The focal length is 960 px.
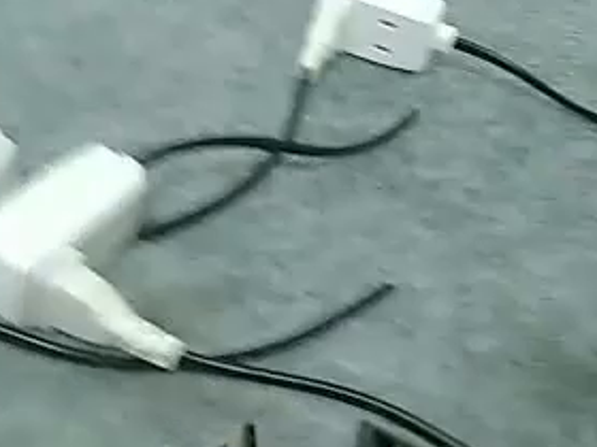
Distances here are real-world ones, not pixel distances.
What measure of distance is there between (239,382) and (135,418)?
30mm

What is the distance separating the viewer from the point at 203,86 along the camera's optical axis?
366mm

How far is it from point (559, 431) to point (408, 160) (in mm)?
123

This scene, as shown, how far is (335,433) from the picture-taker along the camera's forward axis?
0.824 ft

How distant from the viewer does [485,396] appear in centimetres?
26.9

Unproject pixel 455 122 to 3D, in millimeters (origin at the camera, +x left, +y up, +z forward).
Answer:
(-61, 39, 374)

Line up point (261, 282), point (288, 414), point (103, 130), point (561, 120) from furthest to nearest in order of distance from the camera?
1. point (561, 120)
2. point (103, 130)
3. point (261, 282)
4. point (288, 414)

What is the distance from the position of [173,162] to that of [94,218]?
0.073 metres

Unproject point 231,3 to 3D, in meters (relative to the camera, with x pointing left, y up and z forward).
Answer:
(0.028, 0.093, 0.415)

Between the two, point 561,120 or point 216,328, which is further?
point 561,120

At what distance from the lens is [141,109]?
348 millimetres

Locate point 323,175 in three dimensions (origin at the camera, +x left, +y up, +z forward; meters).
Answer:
(-0.009, 0.017, 0.336)

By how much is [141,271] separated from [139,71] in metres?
0.107

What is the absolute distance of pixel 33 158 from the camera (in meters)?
0.319

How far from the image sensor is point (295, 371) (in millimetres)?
266

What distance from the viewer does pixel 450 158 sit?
0.356 m

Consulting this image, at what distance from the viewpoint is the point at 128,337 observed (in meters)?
0.249

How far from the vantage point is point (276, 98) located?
367 mm

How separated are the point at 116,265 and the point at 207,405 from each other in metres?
0.058

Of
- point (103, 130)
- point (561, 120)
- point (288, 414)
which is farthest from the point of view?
point (561, 120)

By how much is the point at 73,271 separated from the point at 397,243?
112mm

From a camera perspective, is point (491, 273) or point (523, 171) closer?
point (491, 273)
